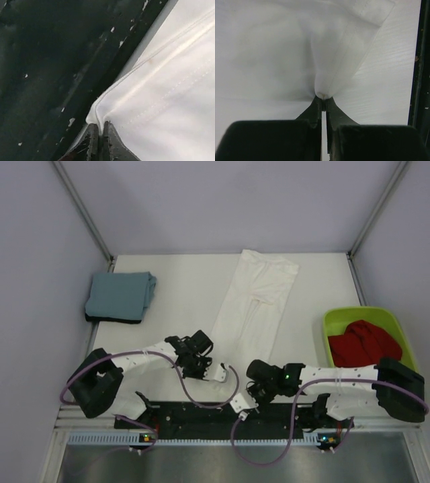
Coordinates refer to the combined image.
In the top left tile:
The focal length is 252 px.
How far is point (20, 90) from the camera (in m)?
0.137
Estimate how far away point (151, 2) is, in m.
0.133
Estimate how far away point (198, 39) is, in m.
0.144
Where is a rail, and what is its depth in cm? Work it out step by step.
Pixel: (63, 37)
Edges: (0, 14), (107, 87)
Span in the image = √((107 − 0)² + (87 − 14)²) = 130 px
Physical span ≈ 6.6 cm
Depth = focal length × physical span / span in the image = 252 × 6.6 / 130 = 12.8 cm
